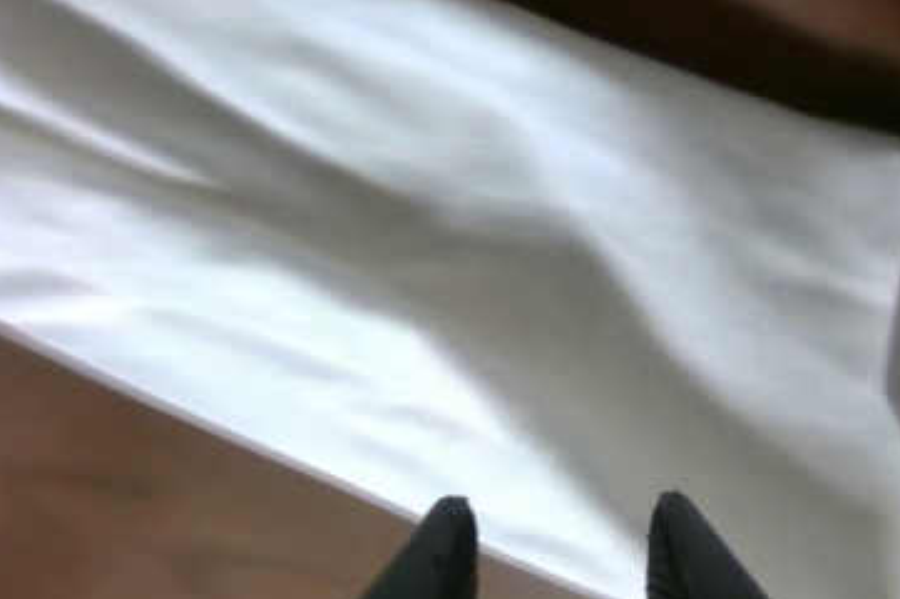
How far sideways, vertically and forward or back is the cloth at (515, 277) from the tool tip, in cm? left by 0.9 centimetres / up by 0.2 centimetres / forward by 7.2 centimetres
